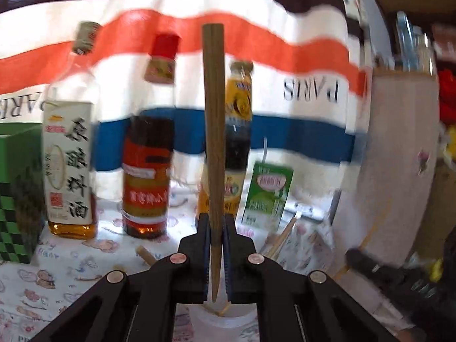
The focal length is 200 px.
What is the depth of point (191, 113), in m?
0.258
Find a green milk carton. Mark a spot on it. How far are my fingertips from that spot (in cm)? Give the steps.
Where the fingertips would meet: pixel (212, 219), depth ≈ 13.1 cm
Green milk carton: pixel (270, 180), depth ≈ 31.0 cm
Ahead = object depth − fingertip depth = 31.0 − 13.1 = 17.9 cm
Right of the fingertips ≈ 9.0 cm
Down from the fingertips ≈ -1.3 cm
Distance = √(ahead² + right² + down²) = √(17.9² + 9.0² + (-1.3)²) = 20.1 cm
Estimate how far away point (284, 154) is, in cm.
35.3
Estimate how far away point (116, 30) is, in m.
0.184
